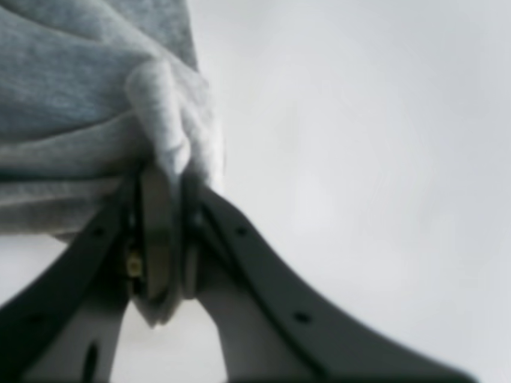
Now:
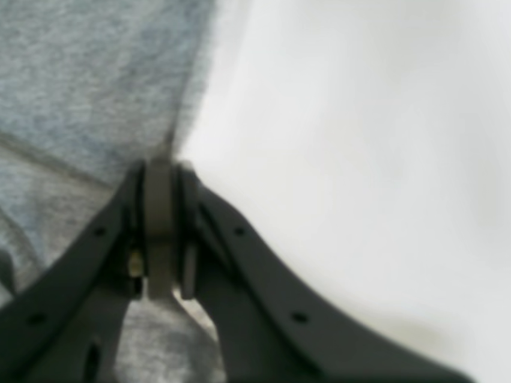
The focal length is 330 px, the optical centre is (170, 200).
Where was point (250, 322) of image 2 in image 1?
on the gripper
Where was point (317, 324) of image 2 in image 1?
on the gripper
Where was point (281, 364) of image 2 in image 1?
on the gripper
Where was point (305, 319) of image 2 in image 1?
on the gripper
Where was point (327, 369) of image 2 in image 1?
on the gripper
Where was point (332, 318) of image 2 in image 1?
on the gripper
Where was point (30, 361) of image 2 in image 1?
on the gripper
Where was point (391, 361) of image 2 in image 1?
on the gripper
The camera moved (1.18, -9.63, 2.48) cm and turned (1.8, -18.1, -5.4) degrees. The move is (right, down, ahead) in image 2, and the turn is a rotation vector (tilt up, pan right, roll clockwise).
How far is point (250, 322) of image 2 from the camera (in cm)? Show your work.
In image 1: it moves with the camera, so can't triangulate
Estimated depth ≈ 6.8 cm
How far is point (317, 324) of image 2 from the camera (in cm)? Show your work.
In image 1: it moves with the camera, so can't triangulate
Estimated depth ≈ 5.8 cm
